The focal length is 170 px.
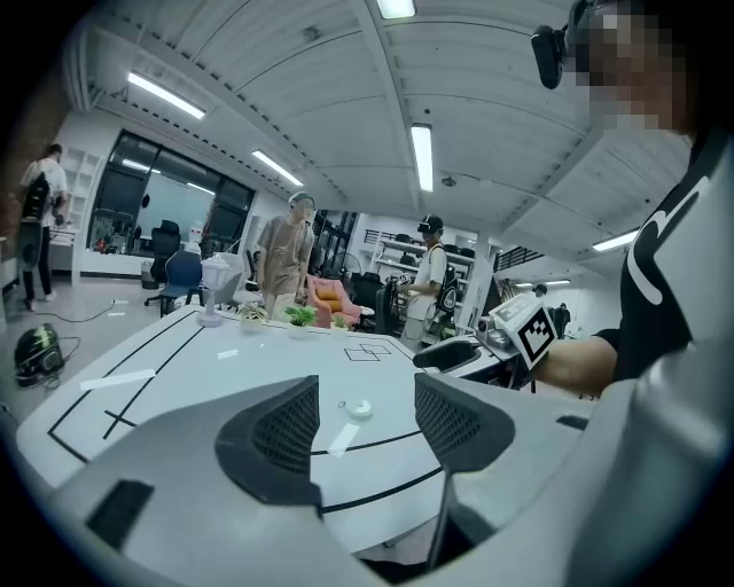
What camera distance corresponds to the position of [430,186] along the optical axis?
226.3 cm

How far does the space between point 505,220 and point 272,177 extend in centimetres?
561.2

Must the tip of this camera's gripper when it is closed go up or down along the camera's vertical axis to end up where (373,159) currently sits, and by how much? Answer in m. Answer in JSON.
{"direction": "up", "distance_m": 2.242}

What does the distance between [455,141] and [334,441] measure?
276.2 cm

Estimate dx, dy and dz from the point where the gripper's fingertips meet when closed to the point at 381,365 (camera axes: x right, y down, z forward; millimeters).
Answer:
(28, 162, 376)

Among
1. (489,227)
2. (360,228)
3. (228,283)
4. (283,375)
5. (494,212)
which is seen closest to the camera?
(283,375)

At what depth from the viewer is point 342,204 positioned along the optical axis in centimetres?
433.0

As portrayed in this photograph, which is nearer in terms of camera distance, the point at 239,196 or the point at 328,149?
the point at 328,149

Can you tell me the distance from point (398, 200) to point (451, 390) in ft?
13.90

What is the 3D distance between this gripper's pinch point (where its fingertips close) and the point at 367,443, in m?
0.20

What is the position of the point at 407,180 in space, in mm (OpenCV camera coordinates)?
(698, -2026, 2794)

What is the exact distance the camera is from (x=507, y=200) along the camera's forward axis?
2.30m

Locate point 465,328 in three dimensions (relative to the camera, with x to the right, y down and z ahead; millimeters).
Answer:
(1739, 666, 2882)

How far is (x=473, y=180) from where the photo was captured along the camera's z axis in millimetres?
2216

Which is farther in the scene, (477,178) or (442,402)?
(477,178)

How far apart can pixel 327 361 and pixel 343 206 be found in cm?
464.0

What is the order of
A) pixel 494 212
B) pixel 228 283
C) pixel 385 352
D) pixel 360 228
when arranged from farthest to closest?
pixel 360 228 > pixel 494 212 > pixel 228 283 > pixel 385 352

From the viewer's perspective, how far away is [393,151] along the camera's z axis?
7.039 ft

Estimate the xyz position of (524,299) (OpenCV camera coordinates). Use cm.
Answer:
(22.4, 1.1, 20.1)

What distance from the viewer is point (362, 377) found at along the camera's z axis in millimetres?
396

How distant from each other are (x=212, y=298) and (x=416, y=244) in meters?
3.61

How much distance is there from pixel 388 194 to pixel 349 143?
1.52 metres

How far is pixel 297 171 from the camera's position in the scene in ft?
10.11

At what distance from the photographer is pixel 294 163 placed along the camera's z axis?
103.67 inches

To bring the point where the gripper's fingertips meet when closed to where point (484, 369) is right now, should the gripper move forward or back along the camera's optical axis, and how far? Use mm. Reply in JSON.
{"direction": "forward", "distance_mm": 70}

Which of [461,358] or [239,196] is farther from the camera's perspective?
[239,196]

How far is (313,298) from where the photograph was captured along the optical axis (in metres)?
2.16
